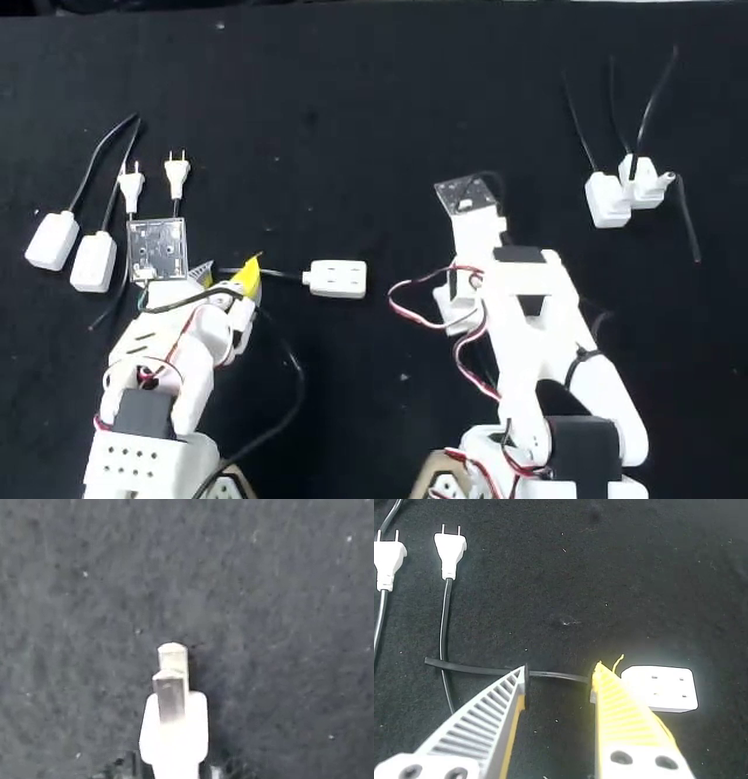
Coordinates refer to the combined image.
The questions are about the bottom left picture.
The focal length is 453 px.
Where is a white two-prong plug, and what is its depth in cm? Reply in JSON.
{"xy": [171, 731], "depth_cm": 10.1}
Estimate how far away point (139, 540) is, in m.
0.098
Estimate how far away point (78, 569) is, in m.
0.100
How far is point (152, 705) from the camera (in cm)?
10.5
